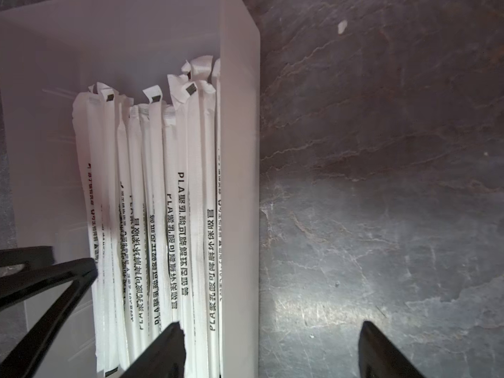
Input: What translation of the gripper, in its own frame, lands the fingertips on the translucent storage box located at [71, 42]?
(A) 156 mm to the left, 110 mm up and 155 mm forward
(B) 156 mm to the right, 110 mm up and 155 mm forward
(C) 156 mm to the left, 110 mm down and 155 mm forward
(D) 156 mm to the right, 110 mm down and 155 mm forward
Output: A
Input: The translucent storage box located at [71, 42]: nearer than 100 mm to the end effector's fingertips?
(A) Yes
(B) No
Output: B
